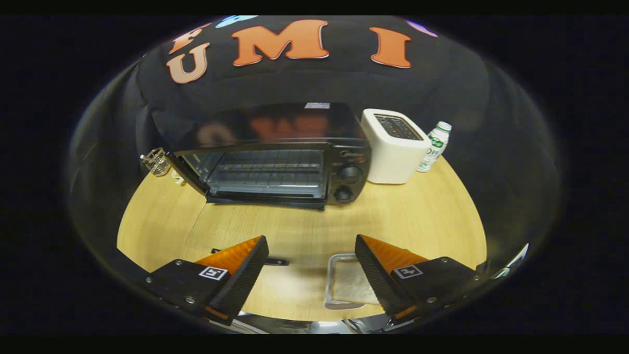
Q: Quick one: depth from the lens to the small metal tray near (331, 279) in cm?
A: Approx. 24.5 centimeters
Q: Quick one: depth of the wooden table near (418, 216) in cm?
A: Approx. 33.3 centimeters
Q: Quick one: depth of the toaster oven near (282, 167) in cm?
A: Approx. 41.5 centimeters
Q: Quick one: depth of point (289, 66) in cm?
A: Approx. 47.6 centimeters
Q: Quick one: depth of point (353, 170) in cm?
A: Approx. 24.0 centimeters
